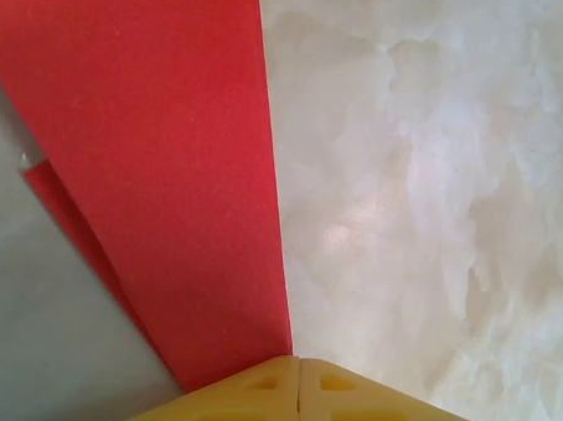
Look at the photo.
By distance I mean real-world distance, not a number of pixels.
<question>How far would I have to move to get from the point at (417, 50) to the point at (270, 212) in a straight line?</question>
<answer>5.6 cm</answer>
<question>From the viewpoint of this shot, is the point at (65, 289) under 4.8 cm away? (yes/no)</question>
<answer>no</answer>
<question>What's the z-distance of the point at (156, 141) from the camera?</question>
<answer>Its depth is about 7.5 cm.</answer>
